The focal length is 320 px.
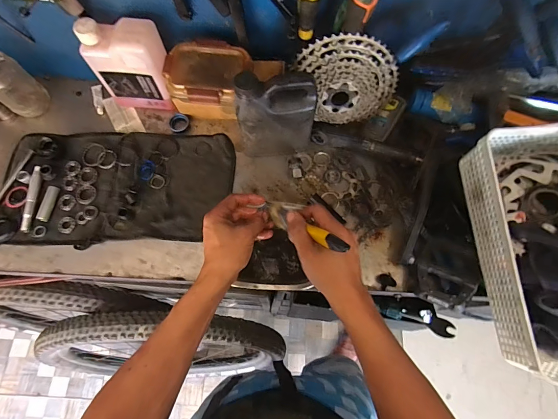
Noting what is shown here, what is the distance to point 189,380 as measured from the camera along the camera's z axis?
4.021ft

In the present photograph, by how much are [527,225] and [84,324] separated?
0.867m

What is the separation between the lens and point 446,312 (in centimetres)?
125.8

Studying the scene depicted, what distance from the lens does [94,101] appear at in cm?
65.9

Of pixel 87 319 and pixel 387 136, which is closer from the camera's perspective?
pixel 387 136

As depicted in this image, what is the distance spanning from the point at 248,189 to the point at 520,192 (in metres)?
0.438

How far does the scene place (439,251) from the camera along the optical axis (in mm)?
569

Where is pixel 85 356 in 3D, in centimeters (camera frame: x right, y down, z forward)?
(-58.6, 44.4, 96.6)

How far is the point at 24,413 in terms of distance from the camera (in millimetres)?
1174

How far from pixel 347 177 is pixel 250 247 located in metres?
0.277

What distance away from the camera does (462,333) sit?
1.268 m

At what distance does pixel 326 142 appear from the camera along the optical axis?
62.7 centimetres

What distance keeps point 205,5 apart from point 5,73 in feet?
1.260

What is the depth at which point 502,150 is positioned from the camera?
1.622 ft

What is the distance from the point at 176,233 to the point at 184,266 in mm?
63

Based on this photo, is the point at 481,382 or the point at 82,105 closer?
the point at 82,105

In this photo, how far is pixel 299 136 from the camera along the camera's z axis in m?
0.568

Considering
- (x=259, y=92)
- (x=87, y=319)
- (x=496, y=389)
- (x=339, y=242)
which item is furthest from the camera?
(x=496, y=389)

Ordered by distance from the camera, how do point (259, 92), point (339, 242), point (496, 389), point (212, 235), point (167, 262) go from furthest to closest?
point (496, 389) → point (167, 262) → point (259, 92) → point (212, 235) → point (339, 242)

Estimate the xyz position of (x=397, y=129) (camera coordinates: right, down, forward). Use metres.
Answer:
(0.237, -0.159, 0.638)

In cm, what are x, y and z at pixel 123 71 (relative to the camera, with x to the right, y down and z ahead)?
(-26.9, -24.0, 55.6)

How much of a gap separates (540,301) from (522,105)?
425 mm

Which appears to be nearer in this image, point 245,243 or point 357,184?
point 245,243
